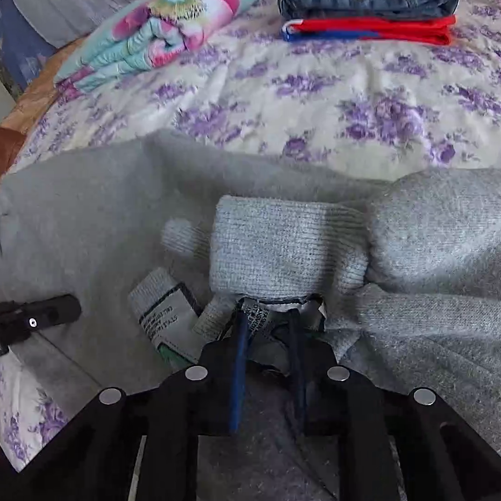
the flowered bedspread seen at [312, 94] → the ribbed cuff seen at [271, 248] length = 17.7 cm
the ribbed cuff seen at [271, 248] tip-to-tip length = 6.0 cm
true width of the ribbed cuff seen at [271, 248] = 3.7 cm
